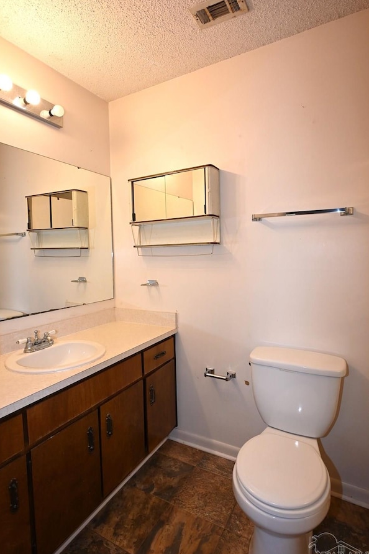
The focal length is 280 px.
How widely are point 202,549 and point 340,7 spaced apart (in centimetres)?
267

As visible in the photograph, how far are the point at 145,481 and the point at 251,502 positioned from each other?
0.88m

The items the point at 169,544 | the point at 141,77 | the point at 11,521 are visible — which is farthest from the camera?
the point at 141,77

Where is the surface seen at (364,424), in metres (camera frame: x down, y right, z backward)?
(0.79, 0.96, -1.50)

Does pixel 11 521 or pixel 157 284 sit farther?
pixel 157 284

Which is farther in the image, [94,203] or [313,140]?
[94,203]

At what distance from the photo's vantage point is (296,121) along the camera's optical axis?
5.14 feet

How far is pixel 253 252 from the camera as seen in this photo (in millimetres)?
1714

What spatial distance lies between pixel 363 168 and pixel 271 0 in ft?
2.99

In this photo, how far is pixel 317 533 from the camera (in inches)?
54.3

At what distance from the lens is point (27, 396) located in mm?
1060

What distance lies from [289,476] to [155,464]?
103 centimetres

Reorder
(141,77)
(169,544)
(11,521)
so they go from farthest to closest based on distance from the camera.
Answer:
(141,77), (169,544), (11,521)

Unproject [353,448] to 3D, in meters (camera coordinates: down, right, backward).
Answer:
(0.93, 0.92, -1.53)

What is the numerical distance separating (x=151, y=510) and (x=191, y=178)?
1907 mm

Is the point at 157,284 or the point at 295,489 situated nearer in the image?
the point at 295,489

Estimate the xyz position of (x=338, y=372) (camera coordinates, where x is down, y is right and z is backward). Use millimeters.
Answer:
(462, 745, -1359)

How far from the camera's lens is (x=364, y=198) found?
1435 millimetres

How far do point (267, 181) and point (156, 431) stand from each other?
173 cm

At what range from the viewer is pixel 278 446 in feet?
4.34

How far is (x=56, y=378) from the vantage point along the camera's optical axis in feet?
3.94

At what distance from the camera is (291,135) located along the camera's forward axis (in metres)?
1.59

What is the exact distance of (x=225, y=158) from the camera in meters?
1.77
